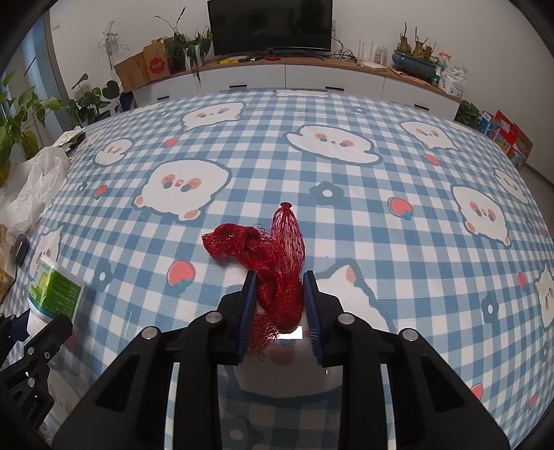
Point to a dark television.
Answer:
[270, 26]

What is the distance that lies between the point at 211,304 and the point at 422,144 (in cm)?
31.0

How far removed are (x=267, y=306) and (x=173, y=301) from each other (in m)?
0.068

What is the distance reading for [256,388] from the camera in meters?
0.097

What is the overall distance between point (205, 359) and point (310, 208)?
0.451 feet

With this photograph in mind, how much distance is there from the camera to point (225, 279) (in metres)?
0.139

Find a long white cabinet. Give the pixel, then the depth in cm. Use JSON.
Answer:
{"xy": [287, 77], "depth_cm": 100.4}

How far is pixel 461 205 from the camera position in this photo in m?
0.172

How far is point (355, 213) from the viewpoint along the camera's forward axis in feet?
0.550

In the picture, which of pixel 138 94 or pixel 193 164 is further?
pixel 138 94

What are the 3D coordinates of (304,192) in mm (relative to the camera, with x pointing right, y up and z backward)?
(18, 28, -182)

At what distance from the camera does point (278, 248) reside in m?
0.128

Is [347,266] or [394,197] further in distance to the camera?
[394,197]

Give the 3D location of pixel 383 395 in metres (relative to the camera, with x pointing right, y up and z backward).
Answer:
(0.028, -0.047, -0.040)

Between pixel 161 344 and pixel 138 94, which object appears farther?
pixel 138 94

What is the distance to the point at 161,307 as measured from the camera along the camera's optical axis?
125 mm

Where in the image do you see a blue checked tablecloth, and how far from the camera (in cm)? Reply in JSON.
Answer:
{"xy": [380, 215], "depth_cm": 16.7}

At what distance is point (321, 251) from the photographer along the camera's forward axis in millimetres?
149

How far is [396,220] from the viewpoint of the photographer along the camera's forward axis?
6.42 inches

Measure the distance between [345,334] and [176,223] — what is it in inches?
6.09
